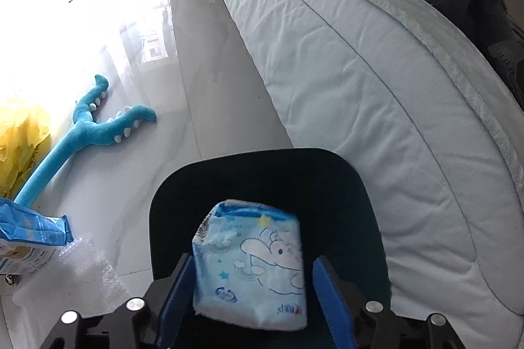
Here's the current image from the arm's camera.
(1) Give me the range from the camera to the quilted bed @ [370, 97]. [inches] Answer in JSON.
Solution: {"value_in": 7.4}
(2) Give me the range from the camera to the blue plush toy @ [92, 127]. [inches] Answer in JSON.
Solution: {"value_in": 18.2}
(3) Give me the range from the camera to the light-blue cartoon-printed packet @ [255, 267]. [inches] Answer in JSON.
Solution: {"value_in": 4.1}
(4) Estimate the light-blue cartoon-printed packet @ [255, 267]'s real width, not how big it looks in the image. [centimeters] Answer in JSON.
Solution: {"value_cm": 5.1}
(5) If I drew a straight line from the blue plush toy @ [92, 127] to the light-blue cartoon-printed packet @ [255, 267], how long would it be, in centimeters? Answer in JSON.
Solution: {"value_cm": 57.0}
